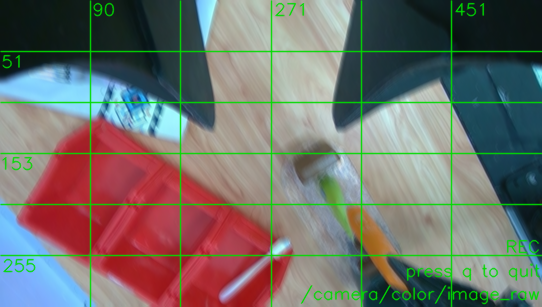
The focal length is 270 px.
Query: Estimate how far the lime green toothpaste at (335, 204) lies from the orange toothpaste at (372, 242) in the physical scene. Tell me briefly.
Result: Around 5.3 cm.
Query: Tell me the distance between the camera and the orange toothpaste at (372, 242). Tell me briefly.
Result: Its depth is about 28.5 cm.
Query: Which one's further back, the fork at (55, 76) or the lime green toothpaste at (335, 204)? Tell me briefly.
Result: The fork, it's more distant.
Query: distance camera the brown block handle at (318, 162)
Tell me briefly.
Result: Roughly 35.4 cm from the viewpoint.
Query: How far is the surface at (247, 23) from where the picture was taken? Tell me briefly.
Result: About 39.8 cm from the camera.
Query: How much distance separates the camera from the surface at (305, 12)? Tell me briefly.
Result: Approximately 39.4 cm.
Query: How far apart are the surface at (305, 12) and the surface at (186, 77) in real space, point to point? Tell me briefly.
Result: roughly 35.3 cm
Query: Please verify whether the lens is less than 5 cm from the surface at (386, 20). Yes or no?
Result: No
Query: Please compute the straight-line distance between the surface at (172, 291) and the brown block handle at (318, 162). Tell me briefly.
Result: That's roughly 28.6 cm.
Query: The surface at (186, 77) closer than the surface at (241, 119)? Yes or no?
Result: Yes
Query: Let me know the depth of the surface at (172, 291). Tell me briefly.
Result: I'd say 40.2 cm.
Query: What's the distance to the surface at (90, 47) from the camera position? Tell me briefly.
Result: I'd say 4.7 cm.
